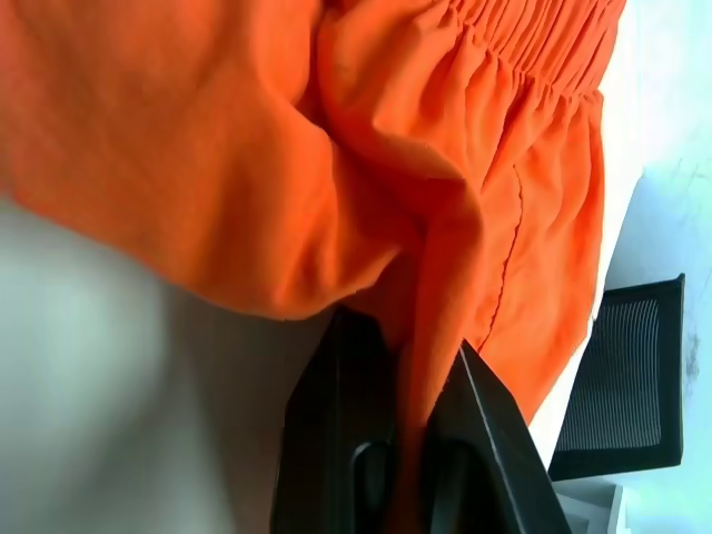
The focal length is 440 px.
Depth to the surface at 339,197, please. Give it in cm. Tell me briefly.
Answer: About 6.7 cm from the camera.
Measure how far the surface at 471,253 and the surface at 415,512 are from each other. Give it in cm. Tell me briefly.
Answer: About 3.8 cm.
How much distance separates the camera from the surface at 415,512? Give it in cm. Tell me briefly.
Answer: 6.1 cm from the camera.
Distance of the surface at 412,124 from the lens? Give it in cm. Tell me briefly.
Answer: Approximately 7.9 cm.
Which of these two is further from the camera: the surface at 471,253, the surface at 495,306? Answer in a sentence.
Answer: The surface at 495,306 is the more distant one.
